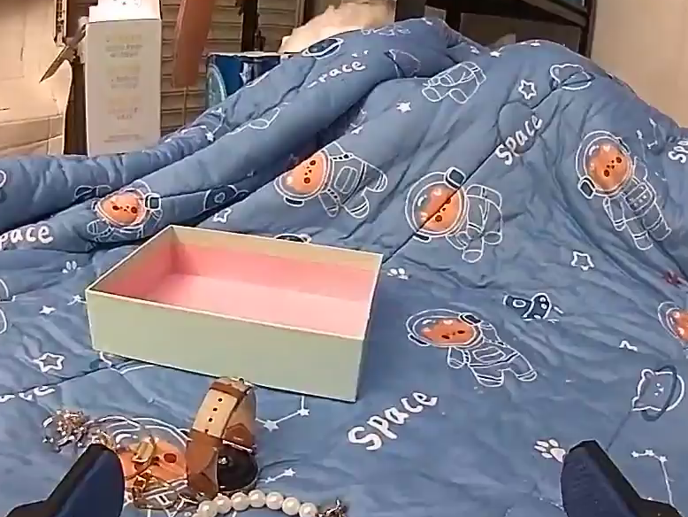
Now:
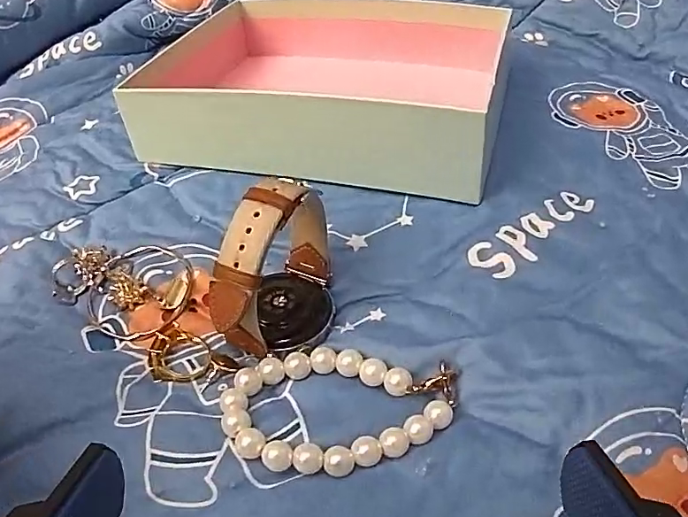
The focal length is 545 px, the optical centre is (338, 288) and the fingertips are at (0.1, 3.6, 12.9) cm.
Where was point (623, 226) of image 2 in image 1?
[458, 414]
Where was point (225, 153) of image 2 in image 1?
[164, 353]
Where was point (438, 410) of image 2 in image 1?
out of view
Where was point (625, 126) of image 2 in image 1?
[464, 342]
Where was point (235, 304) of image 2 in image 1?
[205, 456]
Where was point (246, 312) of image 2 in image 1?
[210, 463]
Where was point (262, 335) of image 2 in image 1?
[217, 480]
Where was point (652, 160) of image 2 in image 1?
[482, 367]
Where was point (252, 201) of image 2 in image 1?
[216, 391]
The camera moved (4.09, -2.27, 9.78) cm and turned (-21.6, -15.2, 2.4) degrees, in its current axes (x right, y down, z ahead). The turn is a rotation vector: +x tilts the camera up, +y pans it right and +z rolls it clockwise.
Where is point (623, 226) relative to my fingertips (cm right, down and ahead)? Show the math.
In image 1: (458, 414)
Lens distortion: too large to triangulate
Depth by eye ~ 22.6 cm
Right of the camera ~ 13.2 cm
Down from the camera ~ -2.9 cm
From the fingertips = (right, down, depth) - fingertips = (13.2, -2.9, 22.6) - (0.1, 3.6, 12.9) = (13.1, -6.5, 9.7) cm
Is that point where the fingertips would close? no
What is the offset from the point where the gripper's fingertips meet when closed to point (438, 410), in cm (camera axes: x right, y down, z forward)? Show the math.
In image 1: out of view, so can't triangulate
Depth by eye ~ 17.3 cm
Right of the camera ~ 3.3 cm
Down from the camera ~ 4.0 cm
From the fingertips = (right, down, depth) - fingertips = (3.3, 4.0, 17.3) - (0.1, 3.6, 12.9) = (3.2, 0.4, 4.4) cm
Is that point where the fingertips would close? no
